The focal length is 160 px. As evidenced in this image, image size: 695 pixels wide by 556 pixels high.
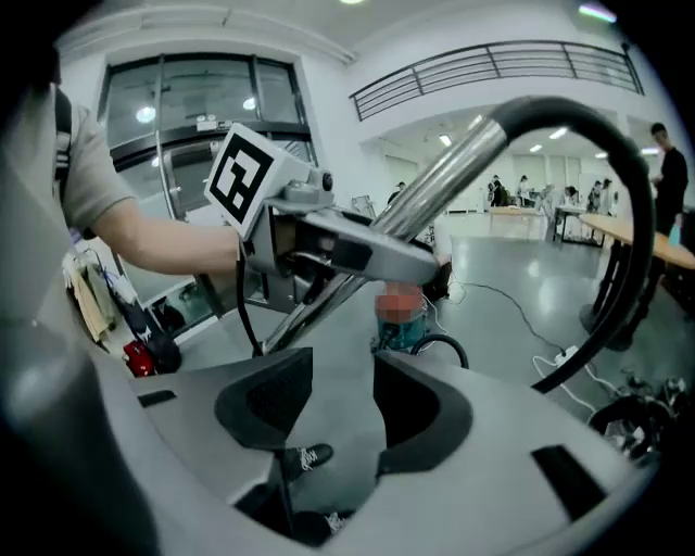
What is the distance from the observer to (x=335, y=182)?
3.000m

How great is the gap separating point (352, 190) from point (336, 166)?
0.626m

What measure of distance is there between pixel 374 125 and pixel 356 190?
1.565m

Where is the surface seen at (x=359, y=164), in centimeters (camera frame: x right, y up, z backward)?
(38.8, 250.3, -339.4)

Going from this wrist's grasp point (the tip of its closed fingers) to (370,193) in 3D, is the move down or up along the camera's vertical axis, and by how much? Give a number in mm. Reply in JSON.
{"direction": "up", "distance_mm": 2009}

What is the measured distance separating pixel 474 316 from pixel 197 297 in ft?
10.622

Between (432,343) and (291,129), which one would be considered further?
(291,129)

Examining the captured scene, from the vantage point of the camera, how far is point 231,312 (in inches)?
86.78

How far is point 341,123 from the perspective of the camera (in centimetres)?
282.8

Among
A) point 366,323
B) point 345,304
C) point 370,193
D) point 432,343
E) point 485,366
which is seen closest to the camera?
point 485,366

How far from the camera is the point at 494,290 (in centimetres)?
125.7

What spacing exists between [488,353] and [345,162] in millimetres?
3771

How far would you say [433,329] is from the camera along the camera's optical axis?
3.676ft

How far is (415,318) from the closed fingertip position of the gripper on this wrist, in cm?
87.4

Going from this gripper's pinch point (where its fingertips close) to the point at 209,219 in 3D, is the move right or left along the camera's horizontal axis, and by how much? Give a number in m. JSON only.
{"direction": "left", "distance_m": 1.848}

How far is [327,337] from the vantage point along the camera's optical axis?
53.30 inches

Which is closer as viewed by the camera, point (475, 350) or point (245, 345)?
point (475, 350)

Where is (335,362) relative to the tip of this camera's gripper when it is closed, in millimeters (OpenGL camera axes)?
(-51, -584, -986)

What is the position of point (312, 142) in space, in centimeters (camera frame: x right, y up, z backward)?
(-62.2, 262.5, -278.8)

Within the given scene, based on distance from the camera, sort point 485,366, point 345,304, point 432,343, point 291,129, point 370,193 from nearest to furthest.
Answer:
point 485,366
point 432,343
point 345,304
point 291,129
point 370,193

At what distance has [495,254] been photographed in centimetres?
185.2

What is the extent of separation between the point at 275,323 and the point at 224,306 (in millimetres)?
1120

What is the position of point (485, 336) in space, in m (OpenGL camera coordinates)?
(0.997, -0.442, -0.897)

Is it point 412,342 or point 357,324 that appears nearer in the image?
point 412,342

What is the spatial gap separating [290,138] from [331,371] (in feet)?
11.988

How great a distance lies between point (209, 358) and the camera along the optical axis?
1.317m

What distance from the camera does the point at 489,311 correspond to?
107.6 centimetres
